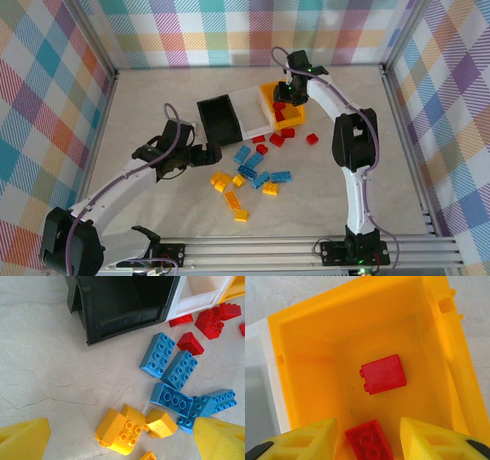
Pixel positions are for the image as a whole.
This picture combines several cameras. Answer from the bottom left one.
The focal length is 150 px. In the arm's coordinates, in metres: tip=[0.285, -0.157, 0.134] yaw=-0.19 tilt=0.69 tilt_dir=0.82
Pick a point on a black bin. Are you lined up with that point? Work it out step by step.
Black bin: at (122, 302)
Where the gripper would land if lowered vertically: (85, 405)
Error right in the image ≈ 0.050 m
Error up in the image ≈ 0.149 m
Image right, in the arm's axes = (cos(yaw), sin(yaw)) = (cos(-0.19), sin(-0.19)) = (0.982, -0.189)
Image up, in the arm's axes = (-sin(yaw), cos(yaw)) = (0.189, 0.982)
Move = error right × image right + error up × image up = 0.050 × (0.982, -0.189) + 0.149 × (0.189, 0.982) = (0.077, 0.137) m
New position = tip + move = (0.285, -0.157) + (0.077, 0.137) = (0.362, -0.020) m
Distance to move = √(0.077² + 0.137²) = 0.157 m
Lined up (within 0.02 m)? 0.157 ≥ 0.02, so no
